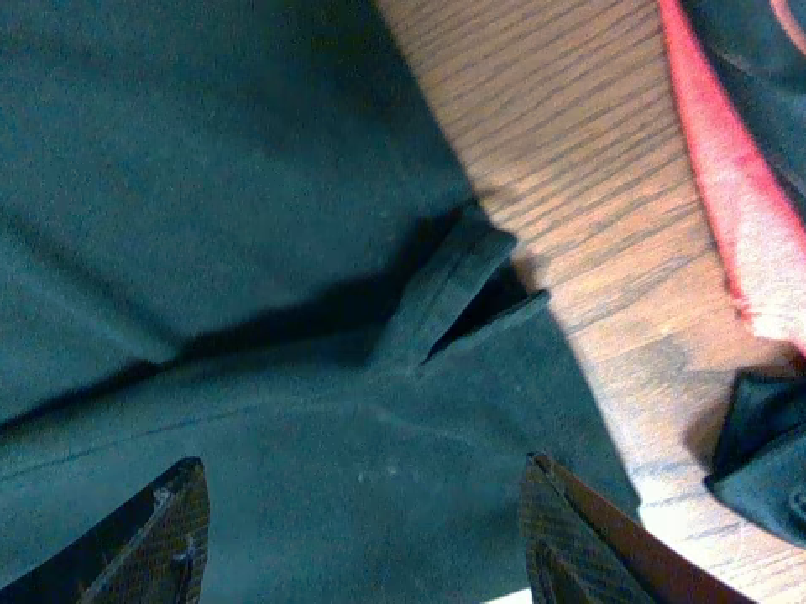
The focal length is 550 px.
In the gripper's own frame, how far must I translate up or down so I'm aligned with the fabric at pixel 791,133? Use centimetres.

5.1 centimetres up.

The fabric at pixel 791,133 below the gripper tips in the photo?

No.

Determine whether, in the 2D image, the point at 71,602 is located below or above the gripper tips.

Below.

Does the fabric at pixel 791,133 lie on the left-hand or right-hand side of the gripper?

Right.

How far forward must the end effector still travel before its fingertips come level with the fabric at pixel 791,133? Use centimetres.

8.4 centimetres.

